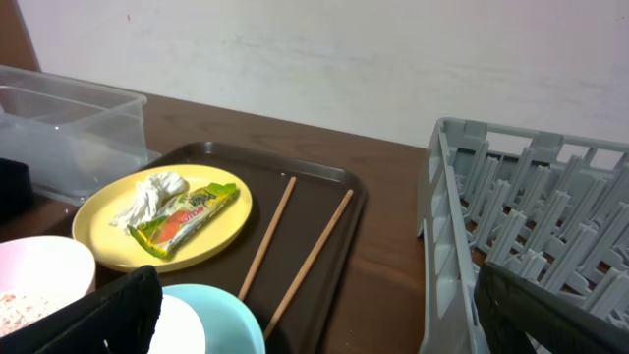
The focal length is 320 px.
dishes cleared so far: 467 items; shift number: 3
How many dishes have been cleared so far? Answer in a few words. 467 items
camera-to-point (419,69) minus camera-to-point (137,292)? About 0.447 m
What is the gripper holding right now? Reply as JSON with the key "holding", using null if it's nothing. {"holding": null}
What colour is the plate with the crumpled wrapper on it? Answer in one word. Yellow
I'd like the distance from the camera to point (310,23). About 0.558 m
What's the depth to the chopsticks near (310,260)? About 0.323 m
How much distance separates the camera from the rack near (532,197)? About 0.391 m
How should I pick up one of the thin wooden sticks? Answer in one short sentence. Grip it gently near the middle and lift it straight up.
